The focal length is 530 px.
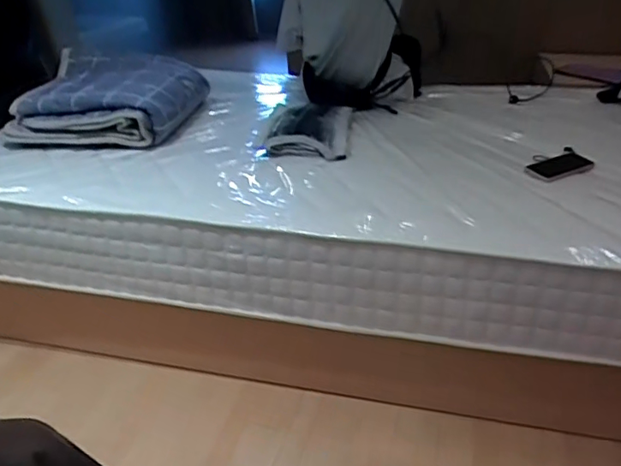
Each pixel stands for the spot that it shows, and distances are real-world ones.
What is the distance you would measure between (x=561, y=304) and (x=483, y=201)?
25.4 centimetres

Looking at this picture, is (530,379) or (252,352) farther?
(252,352)

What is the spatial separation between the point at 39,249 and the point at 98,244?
0.576 ft

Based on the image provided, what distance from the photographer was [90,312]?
4.542 ft

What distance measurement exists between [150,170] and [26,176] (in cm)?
31.5

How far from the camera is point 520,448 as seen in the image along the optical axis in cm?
112.6

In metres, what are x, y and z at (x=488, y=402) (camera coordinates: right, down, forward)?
(0.405, 0.384, 1.150)

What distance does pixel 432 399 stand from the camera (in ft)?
3.90

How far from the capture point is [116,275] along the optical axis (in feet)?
4.20

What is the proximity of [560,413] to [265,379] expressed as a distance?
2.319 ft

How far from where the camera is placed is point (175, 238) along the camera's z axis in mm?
1178

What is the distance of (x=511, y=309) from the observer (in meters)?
0.98

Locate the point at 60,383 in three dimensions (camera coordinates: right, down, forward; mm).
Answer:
(-658, 402, 1457)

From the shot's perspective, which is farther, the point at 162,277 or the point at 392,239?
the point at 162,277

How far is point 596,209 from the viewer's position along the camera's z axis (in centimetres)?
102.5

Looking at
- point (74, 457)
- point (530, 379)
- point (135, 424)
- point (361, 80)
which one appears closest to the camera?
point (74, 457)

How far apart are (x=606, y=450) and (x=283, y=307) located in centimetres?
77.6

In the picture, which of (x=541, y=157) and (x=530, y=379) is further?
(x=541, y=157)

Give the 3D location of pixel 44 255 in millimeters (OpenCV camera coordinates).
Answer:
(-619, 58, 1325)

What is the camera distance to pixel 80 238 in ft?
4.12

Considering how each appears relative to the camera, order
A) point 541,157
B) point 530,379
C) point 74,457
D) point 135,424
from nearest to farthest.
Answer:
point 74,457 < point 530,379 < point 541,157 < point 135,424

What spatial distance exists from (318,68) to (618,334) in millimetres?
1199

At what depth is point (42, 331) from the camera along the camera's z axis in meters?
1.49
